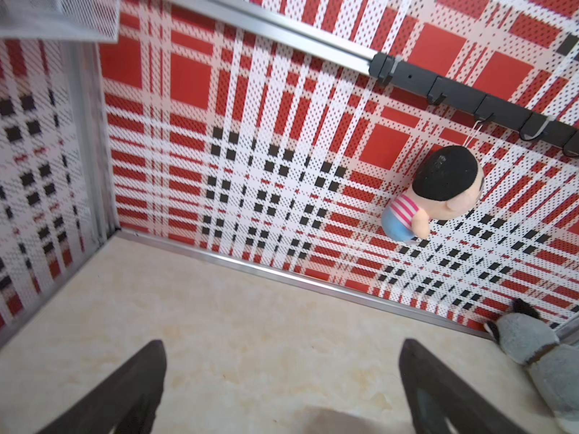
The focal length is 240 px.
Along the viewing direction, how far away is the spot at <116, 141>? 473 mm.
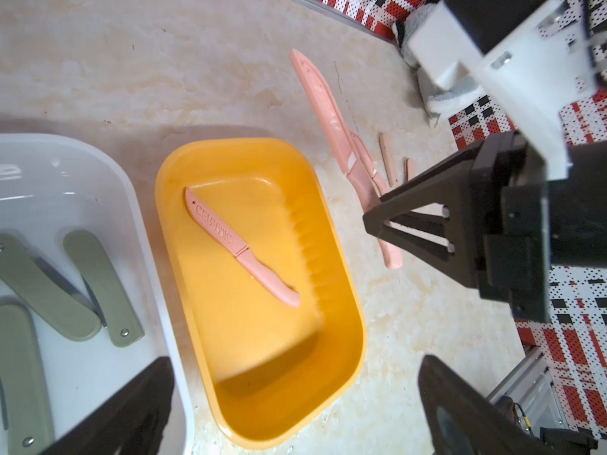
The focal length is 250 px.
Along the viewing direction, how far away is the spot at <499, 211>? 130 mm.
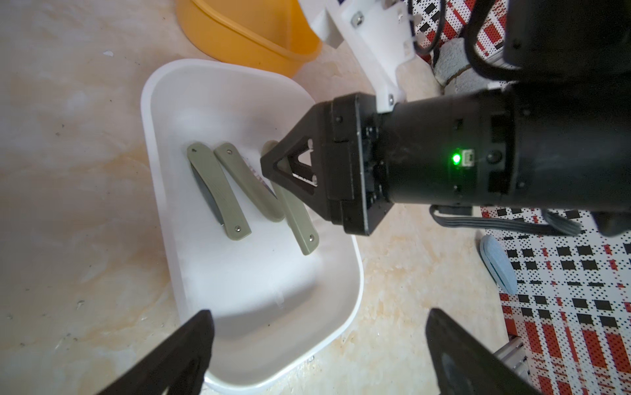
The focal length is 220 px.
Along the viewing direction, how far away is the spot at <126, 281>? 175 mm.
